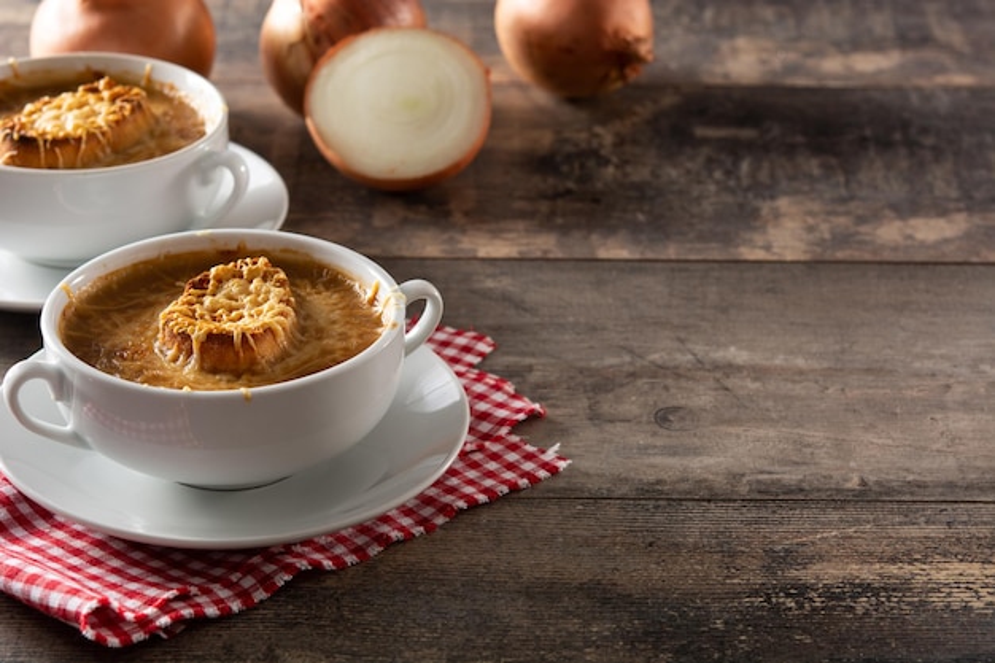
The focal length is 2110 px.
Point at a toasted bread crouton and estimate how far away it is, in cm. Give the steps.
Position in the image: (229, 318)
Edges: (158, 350), (291, 291)
Span in the image = √((291 - 158)² + (350 - 291)²) = 145 px
Real span ≈ 4.7 cm
Distance from the camera = focal length · real span / span in the image = 2110 · 4.7 / 145 = 68.4 cm
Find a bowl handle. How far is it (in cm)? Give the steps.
Position in the image: (426, 314)
Edges: (417, 348), (423, 280)
Span in the image = √((423 - 417)² + (348 - 280)²) = 68 px
Real span ≈ 2.3 cm
Distance from the camera = focal length · real span / span in the image = 2110 · 2.3 / 68 = 71.4 cm
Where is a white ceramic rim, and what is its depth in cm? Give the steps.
Position in the image: (196, 245)
Edges: (43, 309), (399, 293)
Span in the image = √((399 - 43)² + (309 - 293)²) = 356 px
Real span ≈ 11.9 cm
Distance from the camera = focal length · real span / span in the image = 2110 · 11.9 / 356 = 70.5 cm
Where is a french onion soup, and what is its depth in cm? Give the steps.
Position in the image: (220, 318)
Edges: (61, 325), (382, 315)
Span in the image = √((382 - 61)² + (325 - 315)²) = 321 px
Real span ≈ 10.5 cm
Distance from the camera = focal length · real span / span in the image = 2110 · 10.5 / 321 = 69.0 cm
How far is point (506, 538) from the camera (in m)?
0.693
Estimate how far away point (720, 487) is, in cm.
72.1
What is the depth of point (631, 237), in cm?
90.3
